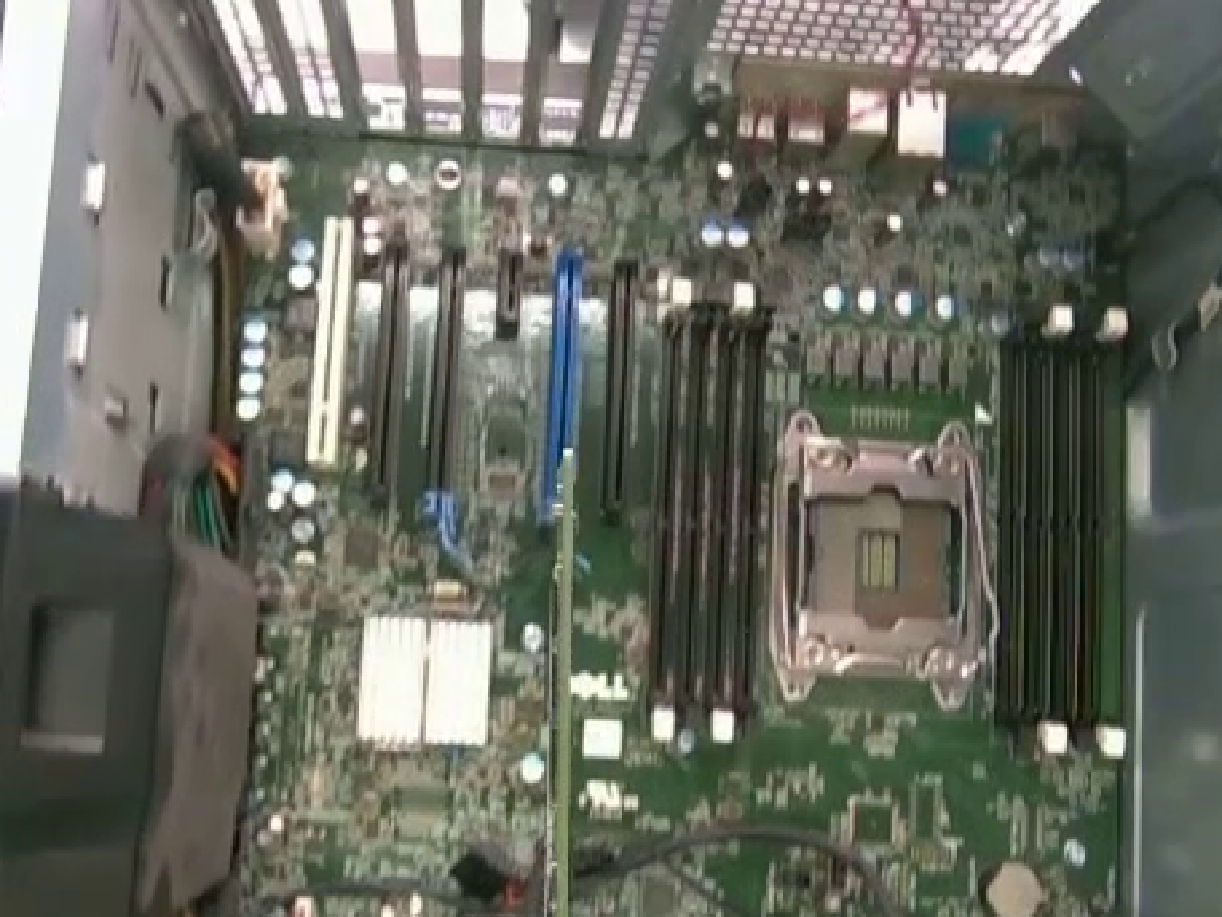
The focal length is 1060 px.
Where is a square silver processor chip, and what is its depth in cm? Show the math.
Position in the image: (880, 591)
Edges: (880, 676), (891, 443)
Size in pixels = √((891 - 880)² + (676 - 443)²) = 233 px
Real size ≈ 8.4 cm
Distance from the camera = focal length · real size / size in pixels = 1060 · 8.4 / 233 = 38.2 cm
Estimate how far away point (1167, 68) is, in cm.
31.6
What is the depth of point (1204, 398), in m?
0.348
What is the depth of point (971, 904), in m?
0.368
